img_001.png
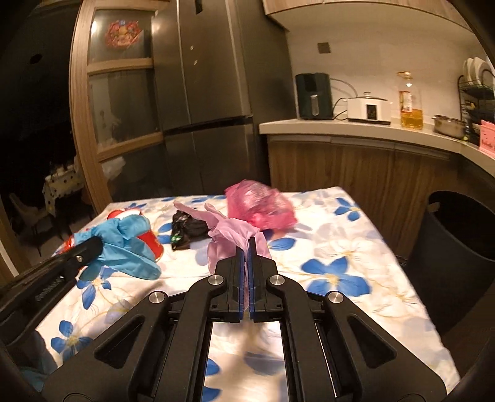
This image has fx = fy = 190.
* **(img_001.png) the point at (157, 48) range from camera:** 878 mm
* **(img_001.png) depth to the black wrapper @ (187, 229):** 298 mm
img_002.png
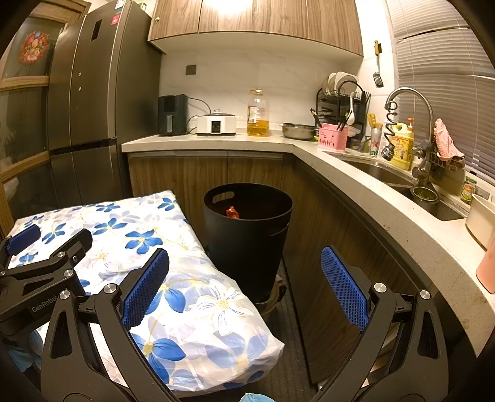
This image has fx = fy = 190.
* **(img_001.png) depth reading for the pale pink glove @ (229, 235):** 122 mm
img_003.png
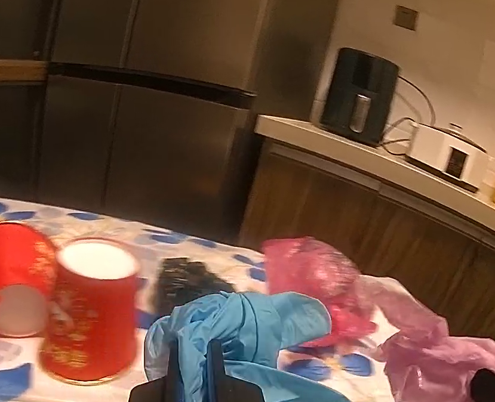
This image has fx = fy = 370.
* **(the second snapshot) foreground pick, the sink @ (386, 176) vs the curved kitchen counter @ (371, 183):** the curved kitchen counter
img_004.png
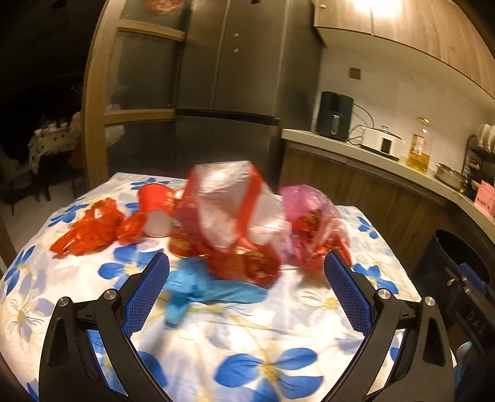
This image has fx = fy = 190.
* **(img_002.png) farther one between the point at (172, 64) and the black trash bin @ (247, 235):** the point at (172, 64)
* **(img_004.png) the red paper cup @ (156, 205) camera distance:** 258 mm
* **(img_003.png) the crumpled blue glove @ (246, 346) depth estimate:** 121 mm
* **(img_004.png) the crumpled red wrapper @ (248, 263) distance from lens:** 219 mm
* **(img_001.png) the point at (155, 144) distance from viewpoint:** 1228 mm
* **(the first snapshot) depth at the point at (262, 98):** 865 mm
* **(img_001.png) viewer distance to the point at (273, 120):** 980 mm
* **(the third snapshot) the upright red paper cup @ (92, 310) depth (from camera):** 192 mm
